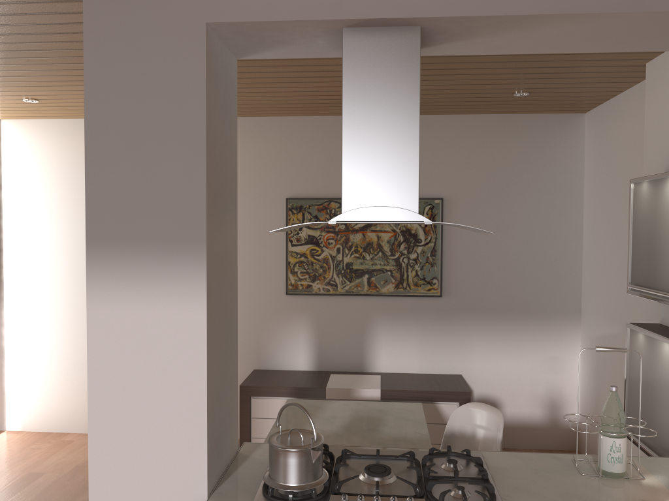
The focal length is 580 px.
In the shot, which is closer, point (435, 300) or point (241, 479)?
point (241, 479)

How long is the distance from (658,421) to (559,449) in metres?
2.19

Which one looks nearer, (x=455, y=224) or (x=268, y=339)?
(x=455, y=224)

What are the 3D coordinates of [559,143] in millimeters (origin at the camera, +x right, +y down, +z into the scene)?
(1782, -846, 4586)

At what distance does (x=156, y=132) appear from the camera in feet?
6.05

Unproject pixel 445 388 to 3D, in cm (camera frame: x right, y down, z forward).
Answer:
(82, 102, 427)

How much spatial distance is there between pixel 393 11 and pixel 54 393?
181 inches

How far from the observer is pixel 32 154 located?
4.94m

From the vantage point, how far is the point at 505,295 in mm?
4667

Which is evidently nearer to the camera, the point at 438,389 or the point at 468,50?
the point at 468,50

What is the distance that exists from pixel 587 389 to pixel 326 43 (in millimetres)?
3638

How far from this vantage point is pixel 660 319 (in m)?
3.00

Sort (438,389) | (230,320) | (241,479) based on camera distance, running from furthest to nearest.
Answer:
(438,389), (230,320), (241,479)

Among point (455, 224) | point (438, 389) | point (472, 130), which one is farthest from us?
point (472, 130)

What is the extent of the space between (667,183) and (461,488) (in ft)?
5.59

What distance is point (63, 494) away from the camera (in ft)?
12.7

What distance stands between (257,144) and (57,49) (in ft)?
6.43

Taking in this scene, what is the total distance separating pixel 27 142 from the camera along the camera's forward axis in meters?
4.94

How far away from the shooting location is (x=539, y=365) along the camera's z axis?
4.67m

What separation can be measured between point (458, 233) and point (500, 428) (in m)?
2.07

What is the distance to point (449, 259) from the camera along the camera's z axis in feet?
15.4

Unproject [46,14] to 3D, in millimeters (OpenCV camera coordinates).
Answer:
(-1236, -1017, 2489)

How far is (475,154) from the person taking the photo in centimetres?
464
